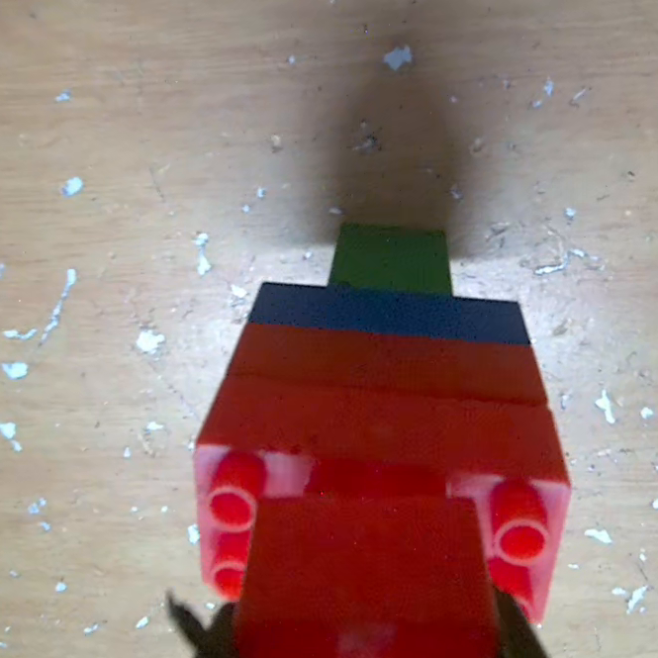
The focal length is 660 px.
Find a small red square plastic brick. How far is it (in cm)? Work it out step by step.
Pixel: (364, 617)
Edge pixels: (240, 656), (493, 656)
Apparent size = 493 - 240 = 253 px
Real size ≈ 2.9 cm
Distance = focal length × real size / apparent size = 660 × 2.9 / 253 = 7.6 cm
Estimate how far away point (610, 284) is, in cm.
19.9
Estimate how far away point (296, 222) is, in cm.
19.7
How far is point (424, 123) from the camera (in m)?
0.184
